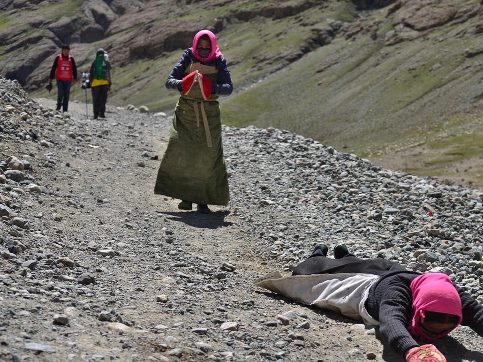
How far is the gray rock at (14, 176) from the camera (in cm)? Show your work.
Edge pixels: (4, 173), (24, 177)
True size ≈ 28.8 cm
Apparent size = √((24 - 4)² + (177 - 173)²) = 20 px
Focal length ≈ 670 px
Depth = focal length × true size / apparent size = 670 × 28.8 / 20 = 964.8 cm
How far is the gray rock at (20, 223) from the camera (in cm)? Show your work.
Edge pixels: (10, 220), (29, 225)
True size ≈ 19.9 cm
Apparent size = √((29 - 10)² + (225 - 220)²) = 20 px
Depth = focal length × true size / apparent size = 670 × 19.9 / 20 = 666.6 cm
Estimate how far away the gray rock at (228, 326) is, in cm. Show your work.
Edge pixels: (219, 327), (239, 327)
True size ≈ 15.1 cm
Apparent size = 239 - 219 = 20 px
Depth = focal length × true size / apparent size = 670 × 15.1 / 20 = 505.9 cm
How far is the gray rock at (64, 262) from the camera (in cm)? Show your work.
Edge pixels: (56, 259), (74, 265)
True size ≈ 16.3 cm
Apparent size = √((74 - 56)² + (265 - 259)²) = 19 px
Depth = focal length × true size / apparent size = 670 × 16.3 / 19 = 574.8 cm
